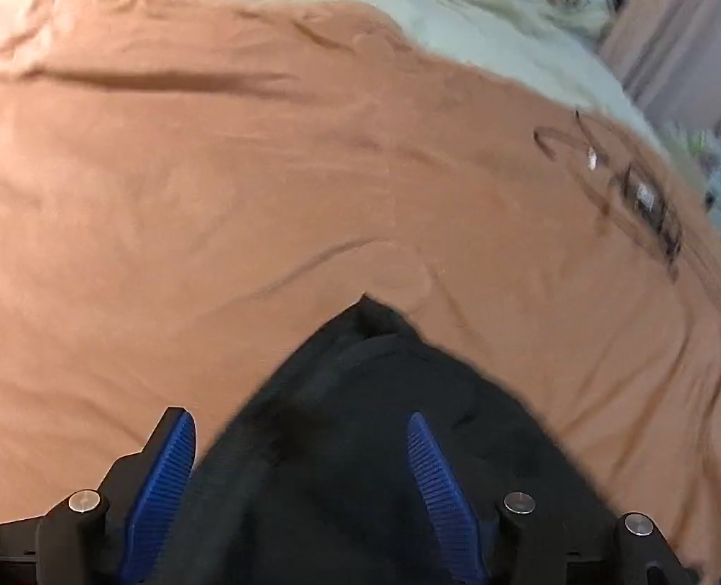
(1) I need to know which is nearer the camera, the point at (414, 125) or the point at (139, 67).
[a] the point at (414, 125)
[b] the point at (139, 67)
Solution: b
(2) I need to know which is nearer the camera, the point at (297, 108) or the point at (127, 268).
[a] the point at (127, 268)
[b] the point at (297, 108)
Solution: a
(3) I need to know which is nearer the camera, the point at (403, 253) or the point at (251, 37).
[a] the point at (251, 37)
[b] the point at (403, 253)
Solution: b
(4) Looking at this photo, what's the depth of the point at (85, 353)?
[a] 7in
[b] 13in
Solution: a
